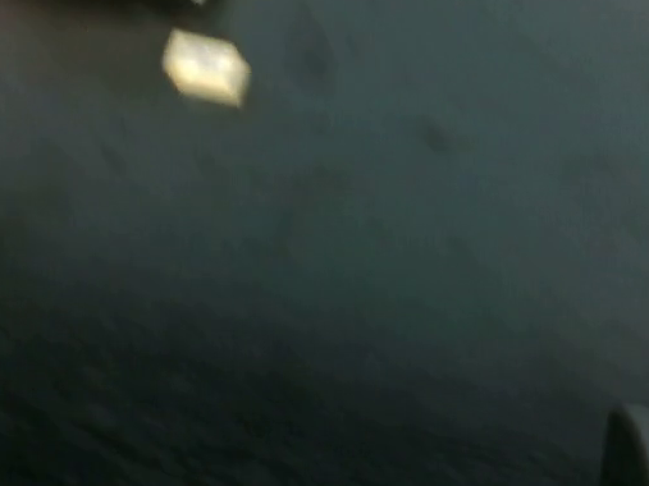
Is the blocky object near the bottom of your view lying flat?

The blocky object is near the top of my view, towards the left, not near the bottom.

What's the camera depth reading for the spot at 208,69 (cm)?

42.2 cm

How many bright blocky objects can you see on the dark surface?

I can see one bright blocky object.

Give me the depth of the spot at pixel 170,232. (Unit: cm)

38.3 cm

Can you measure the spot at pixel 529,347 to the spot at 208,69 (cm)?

22.3 cm

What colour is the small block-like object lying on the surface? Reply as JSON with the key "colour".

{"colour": "pale yellow"}

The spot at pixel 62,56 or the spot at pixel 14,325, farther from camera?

the spot at pixel 62,56

